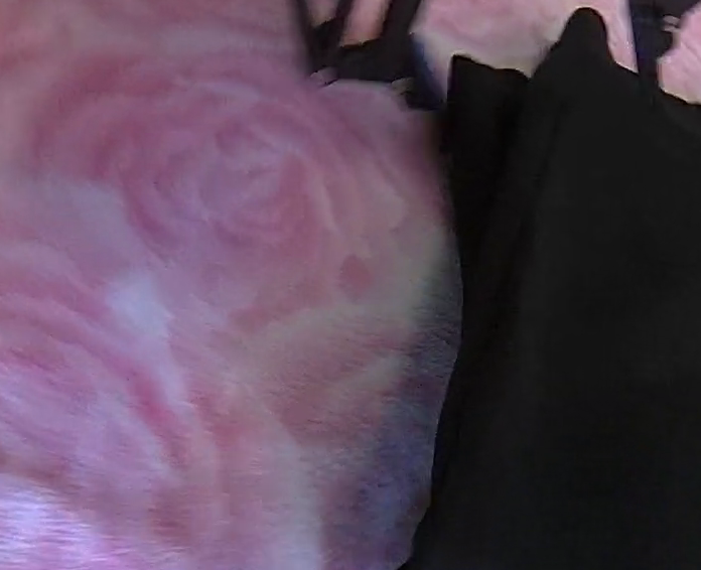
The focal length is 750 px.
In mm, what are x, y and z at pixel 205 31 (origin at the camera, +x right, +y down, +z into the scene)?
(-46, -79, 219)

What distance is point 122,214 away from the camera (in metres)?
0.176

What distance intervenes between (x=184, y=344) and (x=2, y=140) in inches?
2.82

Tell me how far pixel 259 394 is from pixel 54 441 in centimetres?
4.8

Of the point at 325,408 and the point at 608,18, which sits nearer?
the point at 325,408

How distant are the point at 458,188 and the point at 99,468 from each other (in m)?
0.137

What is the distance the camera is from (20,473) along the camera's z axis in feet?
0.454

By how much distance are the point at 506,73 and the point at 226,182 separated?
123 millimetres

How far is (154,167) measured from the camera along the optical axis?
0.187 m

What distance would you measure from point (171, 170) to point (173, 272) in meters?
0.030

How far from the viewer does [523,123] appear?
0.822 feet

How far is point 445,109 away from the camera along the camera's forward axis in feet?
0.829

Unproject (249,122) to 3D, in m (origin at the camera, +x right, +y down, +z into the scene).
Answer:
(-0.029, -0.047, 0.209)

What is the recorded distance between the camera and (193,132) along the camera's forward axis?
0.198 m

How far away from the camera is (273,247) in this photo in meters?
0.192

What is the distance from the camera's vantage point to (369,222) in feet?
0.693

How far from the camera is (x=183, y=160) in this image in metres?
0.192

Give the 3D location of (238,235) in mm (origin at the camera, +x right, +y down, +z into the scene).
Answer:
(-28, -13, 189)

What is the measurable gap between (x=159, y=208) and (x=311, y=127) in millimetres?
58
